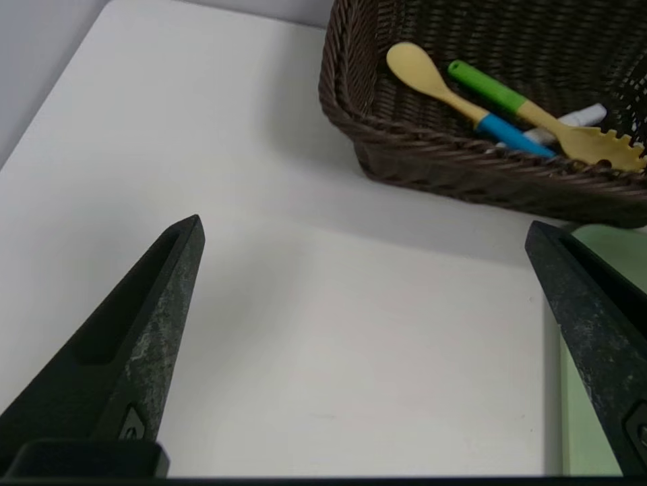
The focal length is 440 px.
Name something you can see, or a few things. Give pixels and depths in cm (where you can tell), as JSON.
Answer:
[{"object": "dark brown basket", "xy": [452, 165]}, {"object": "fork", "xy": [547, 121], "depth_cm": 34.3}]

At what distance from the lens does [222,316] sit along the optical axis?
0.962ft

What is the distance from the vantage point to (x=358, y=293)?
305 millimetres

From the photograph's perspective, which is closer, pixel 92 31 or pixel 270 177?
pixel 270 177

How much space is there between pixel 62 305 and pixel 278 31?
30.3 centimetres

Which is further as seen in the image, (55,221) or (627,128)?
(627,128)

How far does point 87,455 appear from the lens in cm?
5.8

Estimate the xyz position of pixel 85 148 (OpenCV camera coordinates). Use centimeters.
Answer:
(-18.8, -7.4, 34.5)

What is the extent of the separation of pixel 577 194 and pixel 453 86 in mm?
154

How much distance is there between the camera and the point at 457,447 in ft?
0.869

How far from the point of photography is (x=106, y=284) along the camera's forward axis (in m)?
0.299

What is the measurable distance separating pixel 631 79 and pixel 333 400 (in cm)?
37.0

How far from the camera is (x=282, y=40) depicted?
40.9cm

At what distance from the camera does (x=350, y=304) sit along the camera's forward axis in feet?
0.989

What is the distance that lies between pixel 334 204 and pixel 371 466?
0.182 metres

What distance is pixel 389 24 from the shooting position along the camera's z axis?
1.203 feet

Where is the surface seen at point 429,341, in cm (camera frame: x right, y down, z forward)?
(7.2, 6.6, 29.3)

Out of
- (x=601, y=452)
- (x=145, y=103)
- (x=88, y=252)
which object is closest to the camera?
(x=601, y=452)
